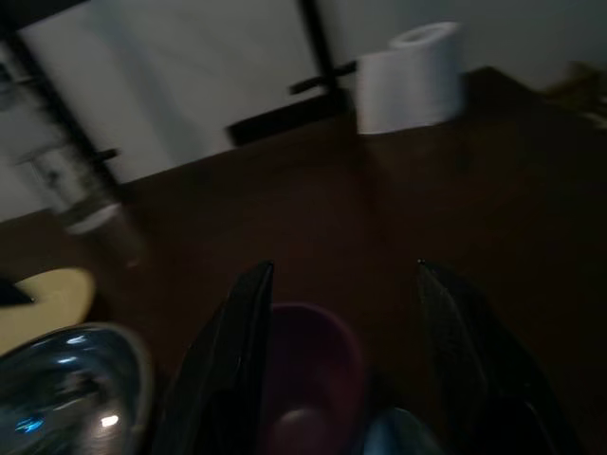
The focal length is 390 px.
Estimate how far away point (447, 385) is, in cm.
8.4
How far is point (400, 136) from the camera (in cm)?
42.2
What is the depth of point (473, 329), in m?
0.08
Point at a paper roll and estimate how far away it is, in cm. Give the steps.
Location: (408, 84)
Edges: (358, 81), (459, 75)
Apparent span = sqrt((459 - 358)^2 + (81 - 75)^2) = 101 px
Physical span: about 10.8 cm
Depth = focal length * physical span / apparent span = 390 * 10.8 / 101 = 41.7 cm
